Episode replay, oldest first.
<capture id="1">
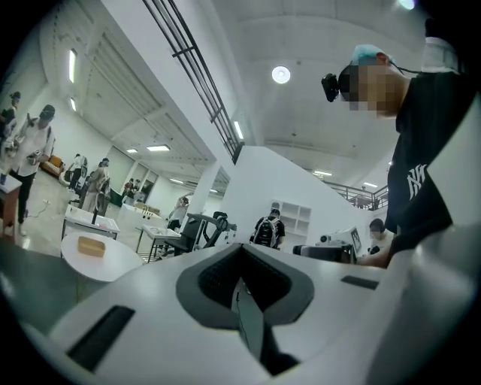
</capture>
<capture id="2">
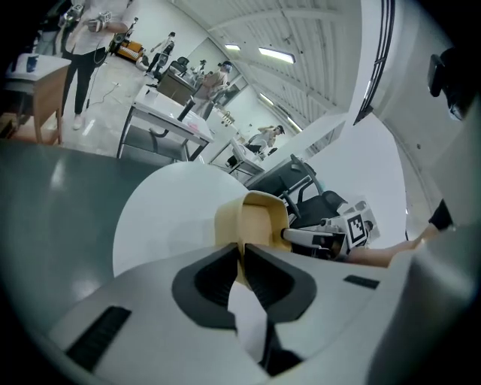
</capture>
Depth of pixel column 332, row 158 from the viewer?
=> 2.14 meters.
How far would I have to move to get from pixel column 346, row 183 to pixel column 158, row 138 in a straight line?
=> 3.28 meters.
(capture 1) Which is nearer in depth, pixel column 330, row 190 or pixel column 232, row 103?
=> Pixel column 330, row 190.
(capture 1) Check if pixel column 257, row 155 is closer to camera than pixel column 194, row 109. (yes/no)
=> No.
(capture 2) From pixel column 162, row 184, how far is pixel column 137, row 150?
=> 1.21 meters.
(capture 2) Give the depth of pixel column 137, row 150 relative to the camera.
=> 0.89 meters.
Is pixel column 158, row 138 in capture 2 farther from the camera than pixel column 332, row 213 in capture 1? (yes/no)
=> No.
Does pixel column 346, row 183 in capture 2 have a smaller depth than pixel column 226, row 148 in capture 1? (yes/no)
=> Yes.
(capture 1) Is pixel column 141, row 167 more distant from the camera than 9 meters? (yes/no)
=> No.
